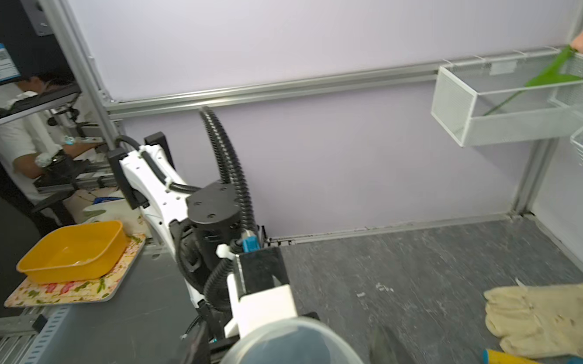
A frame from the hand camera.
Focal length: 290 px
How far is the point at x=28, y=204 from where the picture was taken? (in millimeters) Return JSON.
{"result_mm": 1243}
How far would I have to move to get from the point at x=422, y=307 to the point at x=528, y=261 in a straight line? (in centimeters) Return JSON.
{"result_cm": 27.8}
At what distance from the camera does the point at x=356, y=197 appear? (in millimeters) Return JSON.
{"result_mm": 792}
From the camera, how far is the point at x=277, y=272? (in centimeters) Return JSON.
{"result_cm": 19.3}
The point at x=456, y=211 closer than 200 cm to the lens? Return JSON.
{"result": true}
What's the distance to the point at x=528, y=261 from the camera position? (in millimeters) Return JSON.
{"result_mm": 676}
